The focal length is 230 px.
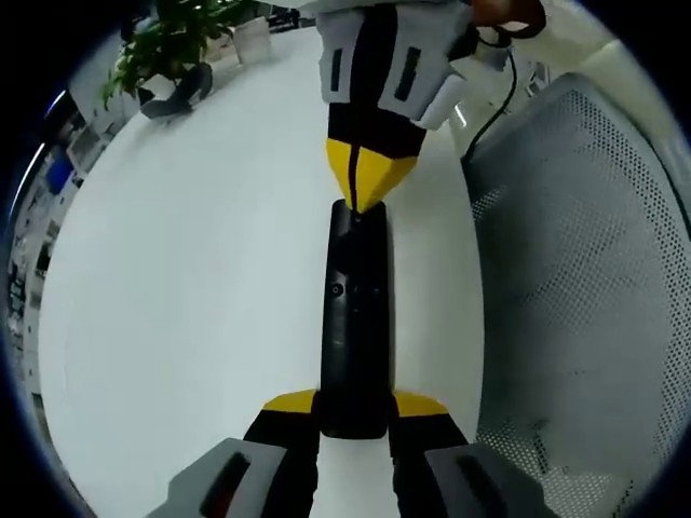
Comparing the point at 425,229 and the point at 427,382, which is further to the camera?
the point at 425,229

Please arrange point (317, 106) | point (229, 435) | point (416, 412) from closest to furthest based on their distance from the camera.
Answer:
point (416, 412) < point (229, 435) < point (317, 106)

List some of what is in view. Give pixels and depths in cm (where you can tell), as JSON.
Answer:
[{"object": "long black remote", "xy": [354, 313], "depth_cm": 12.0}, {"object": "white mesh chair", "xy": [583, 281]}, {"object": "white table", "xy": [194, 270], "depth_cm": 14.9}, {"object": "potted plant", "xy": [173, 43]}]

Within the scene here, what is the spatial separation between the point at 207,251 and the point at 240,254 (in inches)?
1.31

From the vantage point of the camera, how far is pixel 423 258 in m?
0.146

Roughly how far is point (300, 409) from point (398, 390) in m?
0.062

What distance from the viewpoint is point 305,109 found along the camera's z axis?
216 millimetres

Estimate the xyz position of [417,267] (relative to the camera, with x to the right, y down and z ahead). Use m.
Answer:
(0.039, -0.006, 0.144)

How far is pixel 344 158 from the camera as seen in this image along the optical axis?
11.8 centimetres

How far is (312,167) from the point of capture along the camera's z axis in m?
0.179

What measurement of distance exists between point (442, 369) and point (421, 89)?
0.476 ft

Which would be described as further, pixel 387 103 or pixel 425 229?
pixel 425 229

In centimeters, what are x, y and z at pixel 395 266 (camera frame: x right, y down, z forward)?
(2.5, -0.6, 14.4)

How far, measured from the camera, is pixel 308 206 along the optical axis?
0.164 metres

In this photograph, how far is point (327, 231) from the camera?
0.157 metres

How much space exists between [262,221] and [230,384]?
12.1cm

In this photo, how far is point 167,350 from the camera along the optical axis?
0.127 m

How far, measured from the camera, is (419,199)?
0.163 meters
